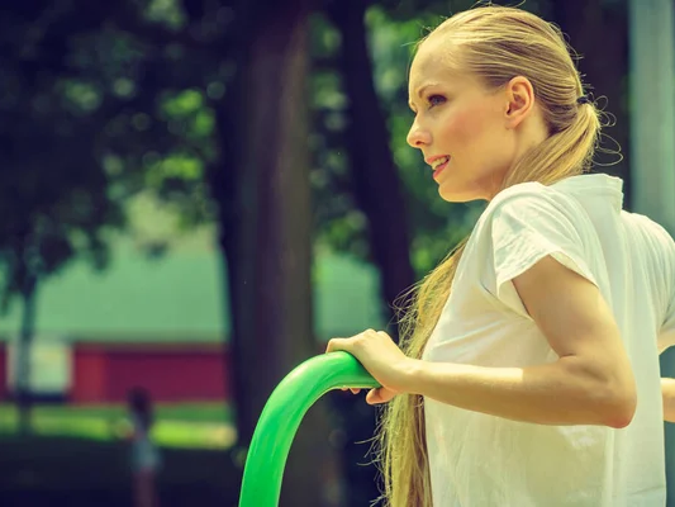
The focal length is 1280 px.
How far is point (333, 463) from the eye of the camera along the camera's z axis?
11.7 meters

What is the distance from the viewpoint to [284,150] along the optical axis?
9.82 meters

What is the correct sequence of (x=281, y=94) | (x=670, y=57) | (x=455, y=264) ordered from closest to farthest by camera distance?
1. (x=455, y=264)
2. (x=670, y=57)
3. (x=281, y=94)

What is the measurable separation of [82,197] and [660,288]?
14.0 meters

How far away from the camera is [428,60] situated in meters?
1.79

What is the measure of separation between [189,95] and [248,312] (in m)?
6.86

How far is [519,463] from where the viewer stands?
1664 millimetres

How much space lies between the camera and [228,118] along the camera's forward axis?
14.5 metres

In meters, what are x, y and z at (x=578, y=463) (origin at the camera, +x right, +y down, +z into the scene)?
(0.31, 0.27, 1.65)

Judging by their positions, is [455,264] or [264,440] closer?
[264,440]

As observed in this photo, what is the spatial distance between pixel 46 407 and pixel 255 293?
38.8m

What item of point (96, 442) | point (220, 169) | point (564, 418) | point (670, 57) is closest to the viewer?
point (564, 418)

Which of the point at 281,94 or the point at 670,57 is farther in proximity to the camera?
the point at 281,94

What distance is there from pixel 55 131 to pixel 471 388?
41.6 ft

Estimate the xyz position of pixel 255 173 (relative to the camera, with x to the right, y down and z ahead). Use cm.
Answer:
(-64, -62, 988)

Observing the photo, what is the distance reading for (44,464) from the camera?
829 inches

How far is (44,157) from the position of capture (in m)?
13.7

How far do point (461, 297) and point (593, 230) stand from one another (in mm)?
192

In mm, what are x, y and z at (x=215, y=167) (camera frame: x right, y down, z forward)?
(-1535, -1079, 16123)

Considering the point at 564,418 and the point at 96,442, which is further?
the point at 96,442

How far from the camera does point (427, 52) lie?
5.88 ft

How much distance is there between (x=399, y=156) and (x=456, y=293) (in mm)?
16914

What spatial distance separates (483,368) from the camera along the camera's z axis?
5.16ft
